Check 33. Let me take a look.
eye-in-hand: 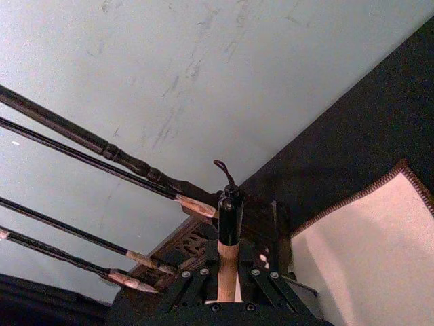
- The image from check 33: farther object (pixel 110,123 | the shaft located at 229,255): pixel 110,123
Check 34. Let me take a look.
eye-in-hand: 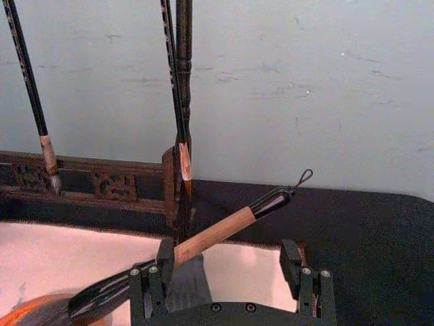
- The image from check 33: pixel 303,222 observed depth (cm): 27.8
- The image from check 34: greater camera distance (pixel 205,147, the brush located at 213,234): pixel 205,147
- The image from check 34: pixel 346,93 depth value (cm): 37.3
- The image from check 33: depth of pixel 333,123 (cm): 31.1
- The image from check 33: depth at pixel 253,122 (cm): 37.6
